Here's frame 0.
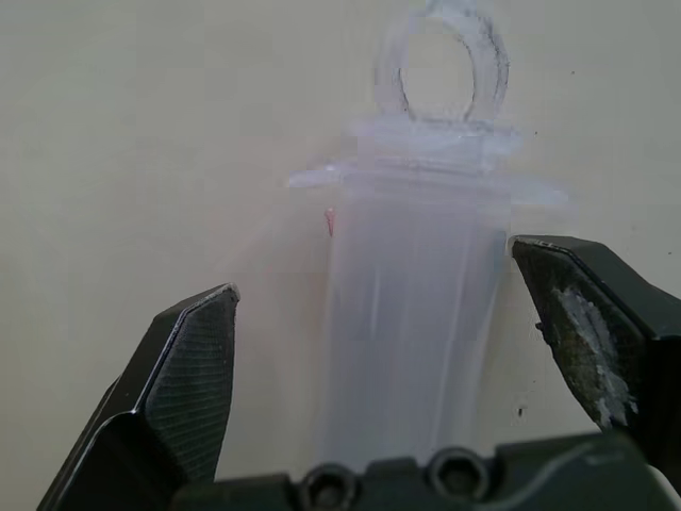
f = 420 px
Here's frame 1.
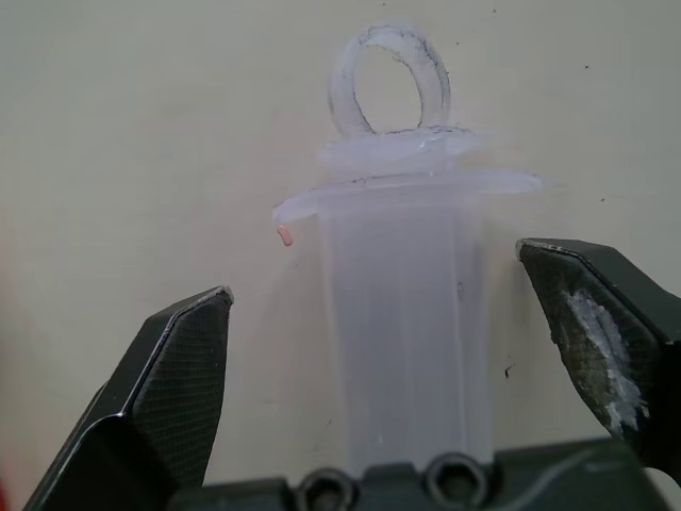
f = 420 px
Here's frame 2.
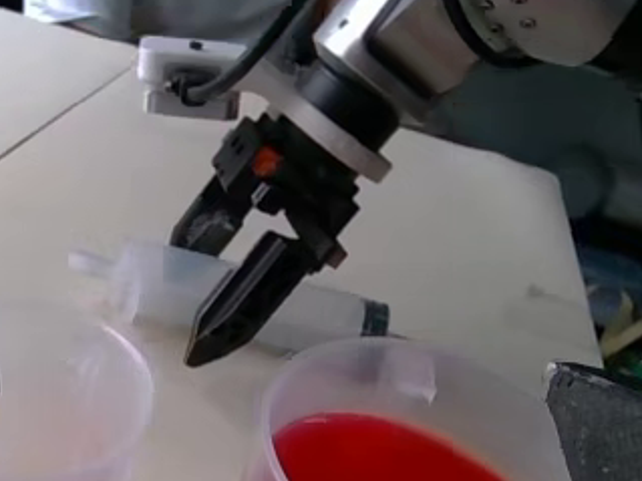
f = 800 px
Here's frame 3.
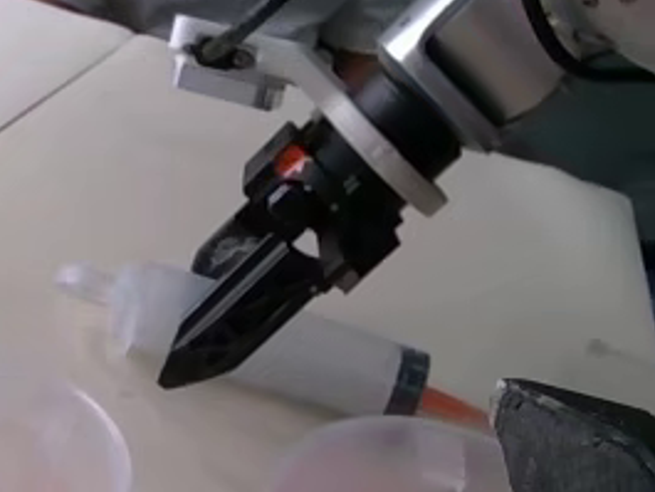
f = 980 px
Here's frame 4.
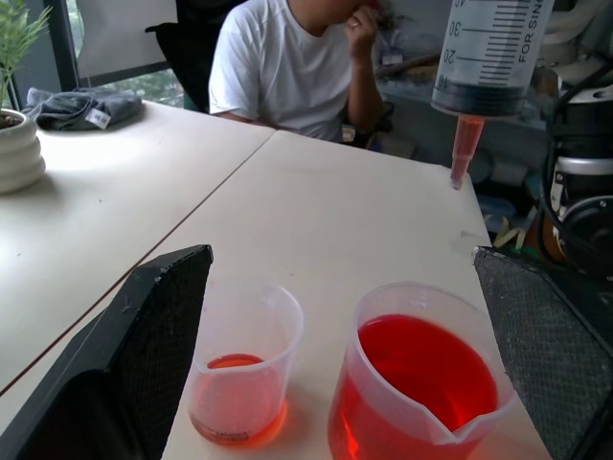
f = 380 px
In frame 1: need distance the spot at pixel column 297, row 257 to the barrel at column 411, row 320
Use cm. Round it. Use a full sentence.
The spot at pixel column 297, row 257 and the barrel at column 411, row 320 are 4 cm apart.

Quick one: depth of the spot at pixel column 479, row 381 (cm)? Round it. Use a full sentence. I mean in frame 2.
The camera sees the spot at pixel column 479, row 381 at a depth of 23 cm.

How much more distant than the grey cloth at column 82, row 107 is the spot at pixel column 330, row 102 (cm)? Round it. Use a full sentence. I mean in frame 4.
The difference in camera distance, the spot at pixel column 330, row 102 minus the grey cloth at column 82, row 107, is 40 cm.

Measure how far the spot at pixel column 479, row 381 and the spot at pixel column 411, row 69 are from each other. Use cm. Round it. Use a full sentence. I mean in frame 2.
The real-world distance between the spot at pixel column 479, row 381 and the spot at pixel column 411, row 69 is approximately 16 cm.

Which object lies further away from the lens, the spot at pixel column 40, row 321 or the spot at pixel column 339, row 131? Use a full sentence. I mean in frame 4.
Of the spot at pixel column 40, row 321 and the spot at pixel column 339, row 131, the more distant from the viewpoint is the spot at pixel column 339, row 131.

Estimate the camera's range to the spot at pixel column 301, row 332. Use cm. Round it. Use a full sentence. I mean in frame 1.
The spot at pixel column 301, row 332 has a depth from the camera of 11 cm.

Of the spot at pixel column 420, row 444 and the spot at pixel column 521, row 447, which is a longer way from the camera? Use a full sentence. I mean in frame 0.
Between the spot at pixel column 420, row 444 and the spot at pixel column 521, row 447, the object deeper in the scene is the spot at pixel column 420, row 444.

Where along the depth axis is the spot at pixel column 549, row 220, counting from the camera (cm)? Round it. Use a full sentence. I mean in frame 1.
The z-distance from the camera to the spot at pixel column 549, row 220 is 10 cm.

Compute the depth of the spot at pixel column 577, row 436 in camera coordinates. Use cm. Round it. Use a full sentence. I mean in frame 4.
The distance between the lens and the spot at pixel column 577, row 436 is 6 cm.

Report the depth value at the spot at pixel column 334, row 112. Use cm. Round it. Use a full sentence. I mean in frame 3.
The camera's distance to the spot at pixel column 334, row 112 comes out to 36 cm.

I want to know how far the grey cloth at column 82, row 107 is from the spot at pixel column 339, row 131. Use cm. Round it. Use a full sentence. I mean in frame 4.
The Euclidean distance from the grey cloth at column 82, row 107 to the spot at pixel column 339, row 131 measures 68 cm.

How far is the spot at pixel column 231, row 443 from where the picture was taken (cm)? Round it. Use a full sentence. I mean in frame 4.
The z-distance from the camera to the spot at pixel column 231, row 443 is 24 cm.

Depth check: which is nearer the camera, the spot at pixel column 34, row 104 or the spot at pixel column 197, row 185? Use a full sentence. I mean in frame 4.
Of the spot at pixel column 34, row 104 and the spot at pixel column 197, row 185, the camera is closer to the spot at pixel column 197, row 185.

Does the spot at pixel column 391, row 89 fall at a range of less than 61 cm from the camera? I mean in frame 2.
yes

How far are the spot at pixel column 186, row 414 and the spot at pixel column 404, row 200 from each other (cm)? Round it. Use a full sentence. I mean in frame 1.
The straight-line distance between the spot at pixel column 186, row 414 and the spot at pixel column 404, row 200 is 6 cm.

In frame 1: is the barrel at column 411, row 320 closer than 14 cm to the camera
yes

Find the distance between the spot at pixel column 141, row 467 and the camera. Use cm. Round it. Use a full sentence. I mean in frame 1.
The distance between the lens and the spot at pixel column 141, row 467 is 6 cm.

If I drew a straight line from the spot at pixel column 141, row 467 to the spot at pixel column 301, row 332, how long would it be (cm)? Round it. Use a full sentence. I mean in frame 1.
Measured point to point, the spot at pixel column 141, row 467 and the spot at pixel column 301, row 332 are 5 cm apart.

